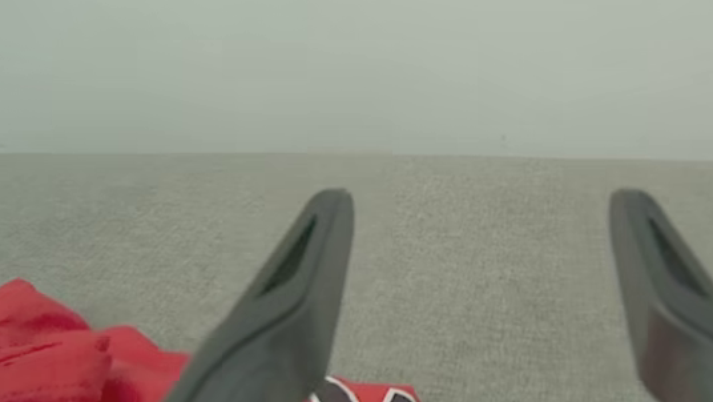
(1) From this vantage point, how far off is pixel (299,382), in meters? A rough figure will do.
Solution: 0.08 m or so.
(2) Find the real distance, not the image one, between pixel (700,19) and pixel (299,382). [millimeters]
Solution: approx 580 mm
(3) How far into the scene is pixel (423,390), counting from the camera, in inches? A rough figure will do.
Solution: 11 in from the camera.
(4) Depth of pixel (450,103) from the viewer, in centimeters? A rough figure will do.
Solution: Roughly 66 cm from the viewpoint.
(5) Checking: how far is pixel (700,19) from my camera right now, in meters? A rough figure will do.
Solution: It's roughly 0.54 m from the lens.
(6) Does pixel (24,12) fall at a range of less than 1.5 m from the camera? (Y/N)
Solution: Y
